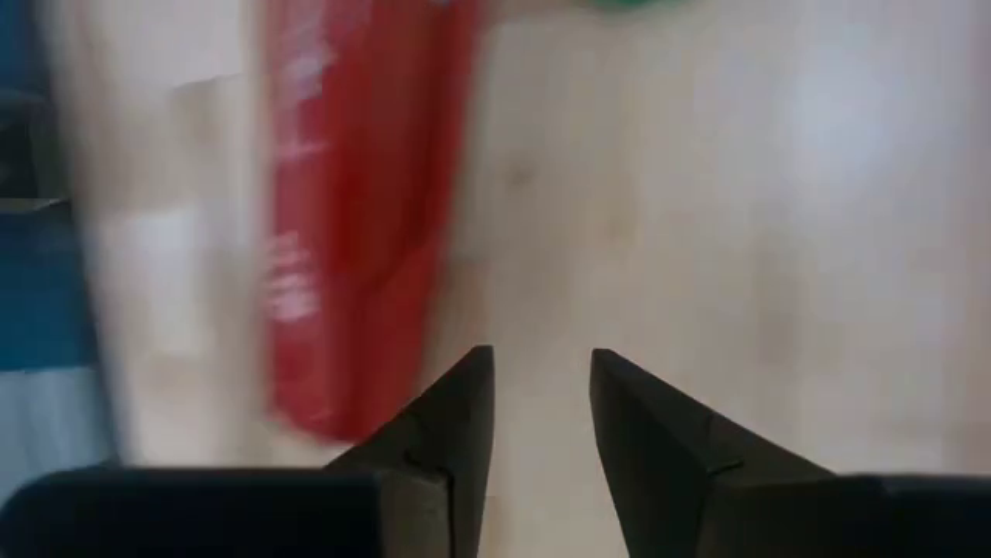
Query: How far laterally do the gripper fingers have to travel to be aligned with the stapler seen at 356,202?
Result: left by 0.048 meters
Query: Would a 0.05 meters advance of the TCP along its approach vector fall short of the stapler seen at 356,202?
Result: no
Query: vertical offset of the stapler seen at 356,202 from the tool axis in the tool frame?
Result: up by 0.028 meters
